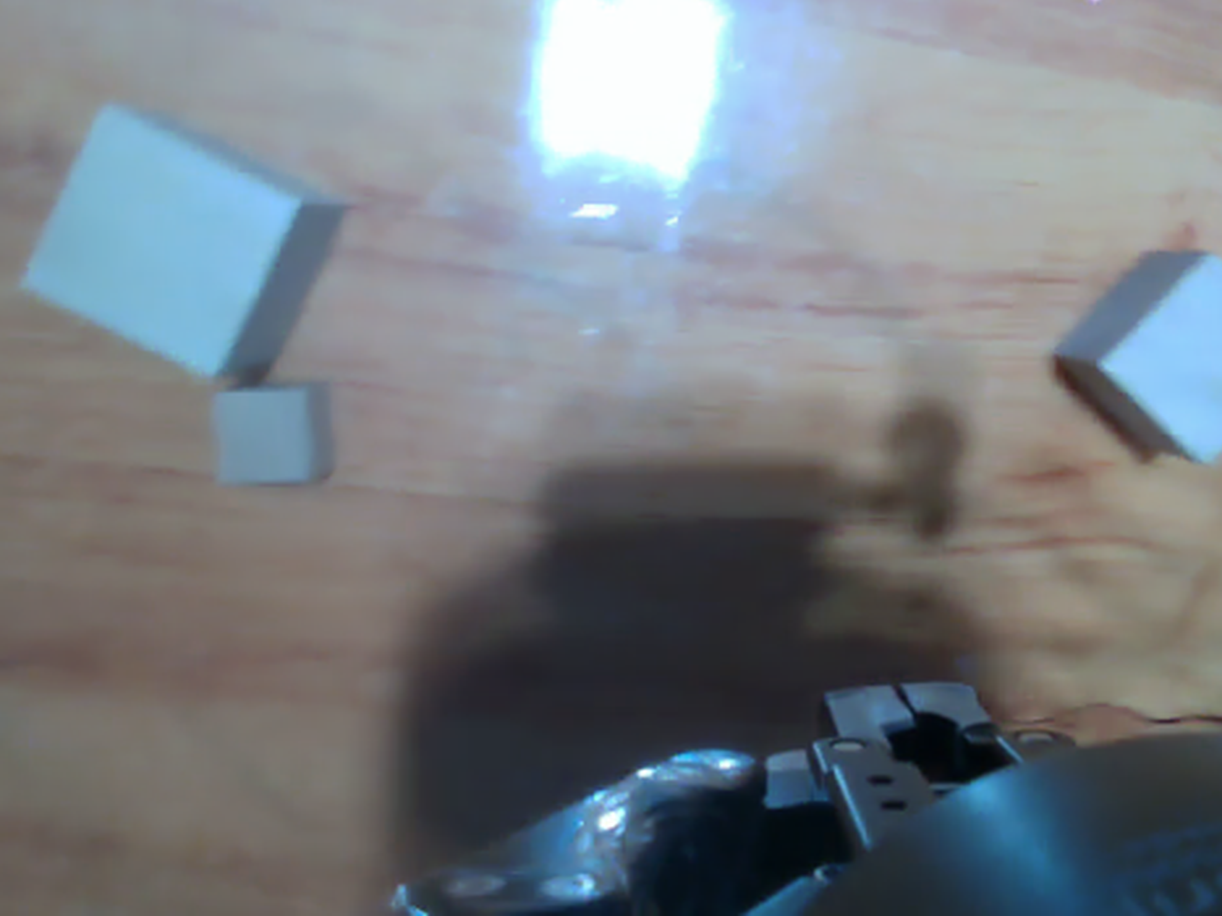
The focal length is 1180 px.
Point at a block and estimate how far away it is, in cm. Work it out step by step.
Position in the image: (187, 239)
Endpoints: (138, 343), (229, 151)
Size in the image = √((229 - 138)² + (343 - 151)²) = 212 px
Physical size ≈ 6.1 cm
Depth = focal length × physical size / size in the image = 1180 × 6.1 / 212 = 34.0 cm
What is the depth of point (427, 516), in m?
0.418
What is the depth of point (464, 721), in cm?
42.9
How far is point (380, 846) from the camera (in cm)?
43.4
